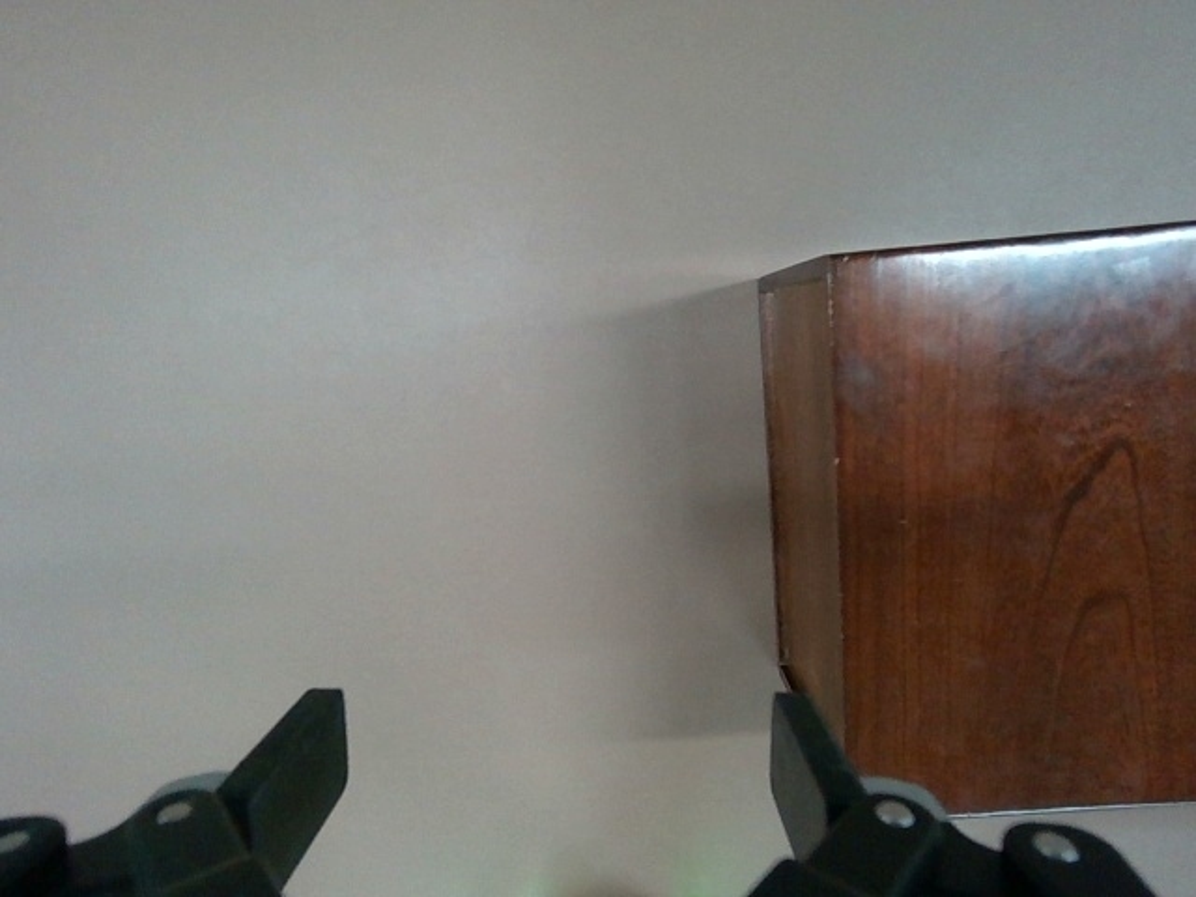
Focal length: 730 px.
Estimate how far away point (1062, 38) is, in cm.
55.8
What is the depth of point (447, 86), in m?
0.577
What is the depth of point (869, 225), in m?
0.586
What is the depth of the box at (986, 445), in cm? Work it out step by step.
Actual size ~ 33.9 cm
Endpoints: (975, 243), (1006, 809)
Apparent size = sqrt((1006 - 975)**2 + (809 - 243)**2) = 567 px
Depth = focal length * actual size / apparent size = 730 * 33.9 / 567 = 43.6 cm
